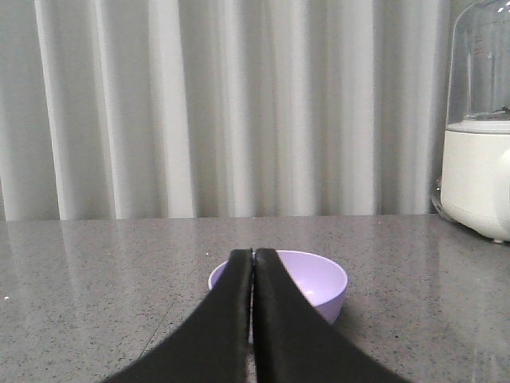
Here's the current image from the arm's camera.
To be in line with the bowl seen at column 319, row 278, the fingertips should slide 7 cm to the right.
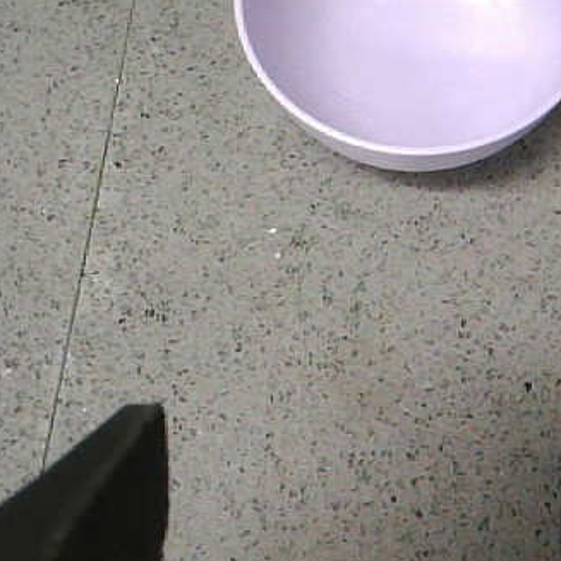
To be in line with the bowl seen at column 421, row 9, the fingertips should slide 2 cm to the right.
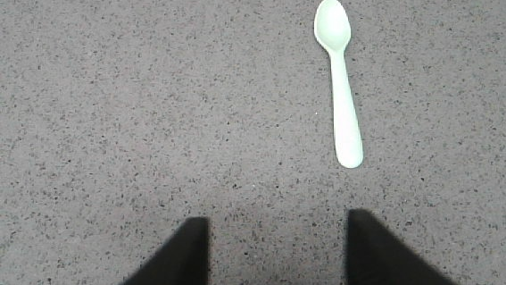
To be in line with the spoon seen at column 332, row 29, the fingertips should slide 6 cm to the right.
